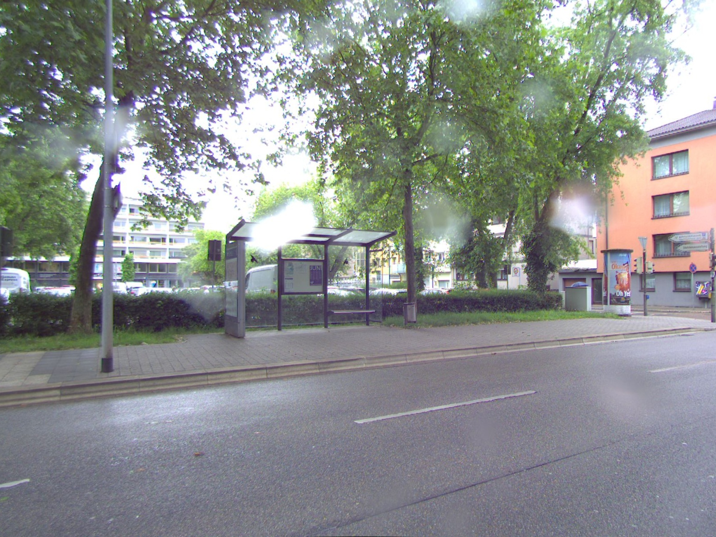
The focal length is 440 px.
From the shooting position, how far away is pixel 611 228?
34.6m

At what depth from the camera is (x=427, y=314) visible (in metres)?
14.8

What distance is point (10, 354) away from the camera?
8.11m

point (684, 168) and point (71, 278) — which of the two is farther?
point (684, 168)

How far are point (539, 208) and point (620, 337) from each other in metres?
9.57

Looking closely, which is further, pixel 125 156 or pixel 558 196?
pixel 558 196

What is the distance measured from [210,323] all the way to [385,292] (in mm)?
6715

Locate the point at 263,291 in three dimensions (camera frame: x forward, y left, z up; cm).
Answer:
(1503, 322, -74)

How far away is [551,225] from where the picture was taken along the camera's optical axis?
20.5m

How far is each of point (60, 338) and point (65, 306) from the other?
8.93ft

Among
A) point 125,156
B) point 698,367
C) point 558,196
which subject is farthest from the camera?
point 558,196

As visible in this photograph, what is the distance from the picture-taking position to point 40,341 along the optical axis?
9.15m

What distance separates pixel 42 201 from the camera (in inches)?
1797

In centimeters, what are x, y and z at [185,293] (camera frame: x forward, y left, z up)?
(1339, 520, -73)

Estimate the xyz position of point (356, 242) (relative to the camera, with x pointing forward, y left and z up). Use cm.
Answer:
(1426, 4, 80)

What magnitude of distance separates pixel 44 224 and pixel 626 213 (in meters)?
58.9

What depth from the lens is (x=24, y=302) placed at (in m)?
11.4

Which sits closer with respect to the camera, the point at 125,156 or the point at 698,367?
the point at 698,367

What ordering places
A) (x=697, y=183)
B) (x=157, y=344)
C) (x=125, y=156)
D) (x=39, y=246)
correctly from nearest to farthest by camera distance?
(x=157, y=344), (x=125, y=156), (x=697, y=183), (x=39, y=246)

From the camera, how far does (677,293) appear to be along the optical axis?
3093cm

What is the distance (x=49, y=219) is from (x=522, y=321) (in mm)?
54709

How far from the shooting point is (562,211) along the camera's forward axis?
20.5 m

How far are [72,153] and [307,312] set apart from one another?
1456cm
